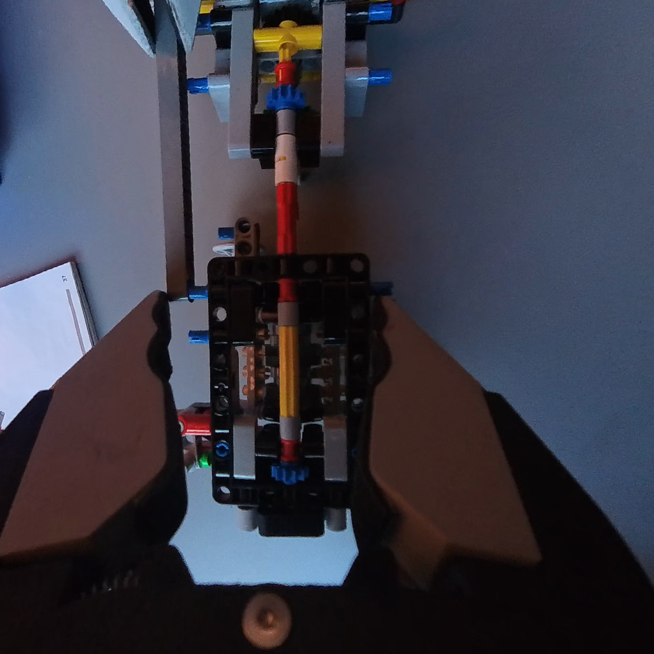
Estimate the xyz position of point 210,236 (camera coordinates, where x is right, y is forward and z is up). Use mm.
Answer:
(-59, 196, 45)

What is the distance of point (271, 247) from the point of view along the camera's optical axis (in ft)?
0.633

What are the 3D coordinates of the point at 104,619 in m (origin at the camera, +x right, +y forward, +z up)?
(-0.027, 0.046, -0.035)

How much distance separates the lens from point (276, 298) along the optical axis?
14.6 centimetres

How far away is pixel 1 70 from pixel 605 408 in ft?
1.107

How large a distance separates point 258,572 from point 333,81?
8.74 inches

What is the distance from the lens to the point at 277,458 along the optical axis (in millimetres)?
144

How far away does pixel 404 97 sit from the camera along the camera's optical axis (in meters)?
0.180

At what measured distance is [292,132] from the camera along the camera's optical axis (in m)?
0.141

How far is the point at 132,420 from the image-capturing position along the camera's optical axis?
3.05 inches

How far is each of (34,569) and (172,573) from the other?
0.020m

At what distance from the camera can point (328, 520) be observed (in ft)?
0.479

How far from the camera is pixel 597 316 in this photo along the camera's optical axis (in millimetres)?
178

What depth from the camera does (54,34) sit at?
0.199 m

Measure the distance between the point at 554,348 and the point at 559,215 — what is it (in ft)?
0.173

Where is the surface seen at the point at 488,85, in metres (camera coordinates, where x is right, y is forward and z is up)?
(0.062, 0.176, 0.096)
